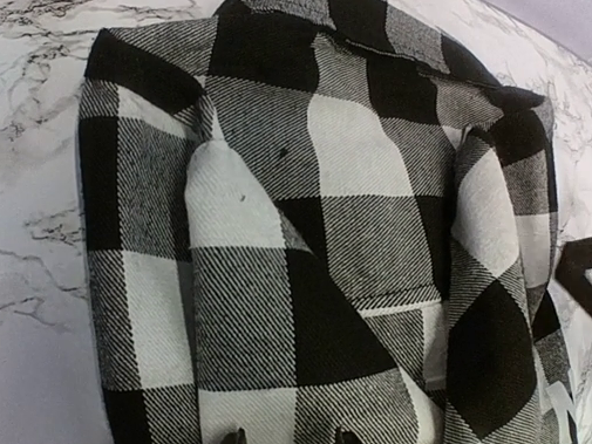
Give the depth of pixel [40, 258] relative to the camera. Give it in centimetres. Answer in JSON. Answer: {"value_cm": 9.6}
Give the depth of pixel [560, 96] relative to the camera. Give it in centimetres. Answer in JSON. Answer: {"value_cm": 30.1}
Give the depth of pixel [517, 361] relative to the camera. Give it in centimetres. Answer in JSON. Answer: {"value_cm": 10.6}
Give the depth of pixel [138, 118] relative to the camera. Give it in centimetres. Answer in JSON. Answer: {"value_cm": 9.8}
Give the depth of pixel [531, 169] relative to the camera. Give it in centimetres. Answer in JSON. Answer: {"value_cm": 14.8}
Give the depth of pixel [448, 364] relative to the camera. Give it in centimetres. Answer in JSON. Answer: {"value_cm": 11.8}
